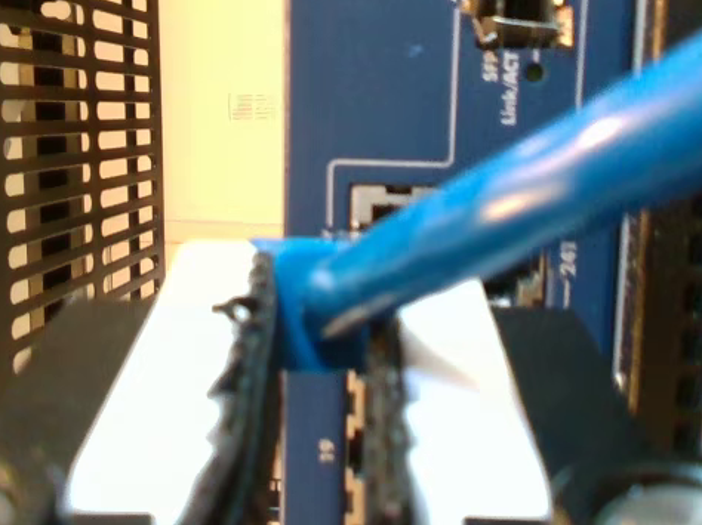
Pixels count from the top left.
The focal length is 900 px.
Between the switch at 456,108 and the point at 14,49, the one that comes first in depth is the switch at 456,108.
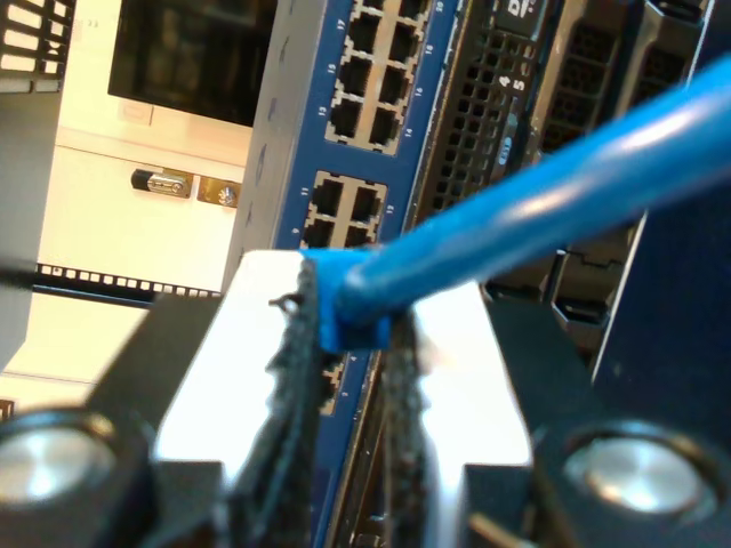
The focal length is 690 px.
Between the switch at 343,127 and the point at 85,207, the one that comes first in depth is the switch at 343,127.
